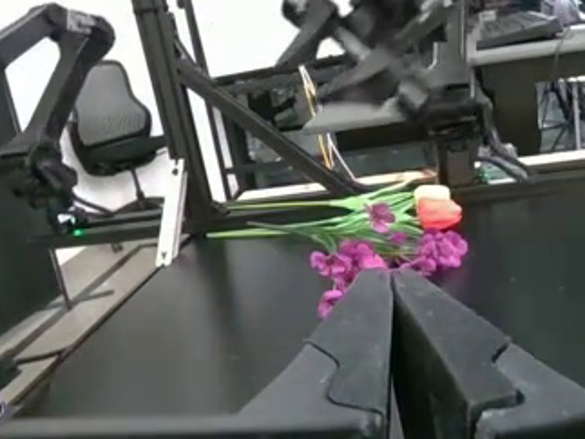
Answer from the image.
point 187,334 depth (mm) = 564
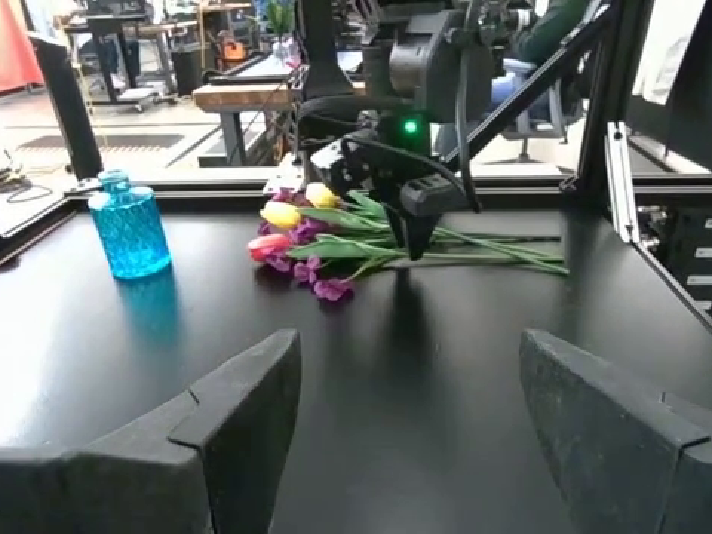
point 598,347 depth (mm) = 386
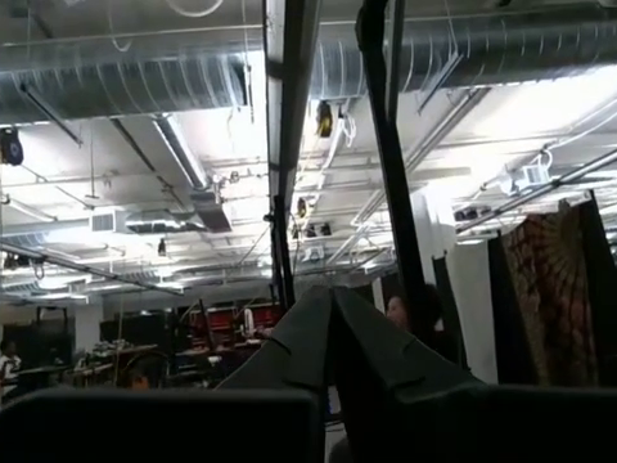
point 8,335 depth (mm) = 4951
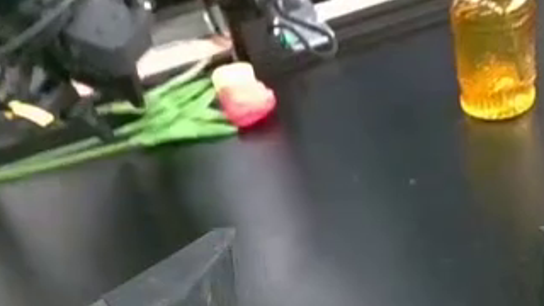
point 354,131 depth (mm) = 491
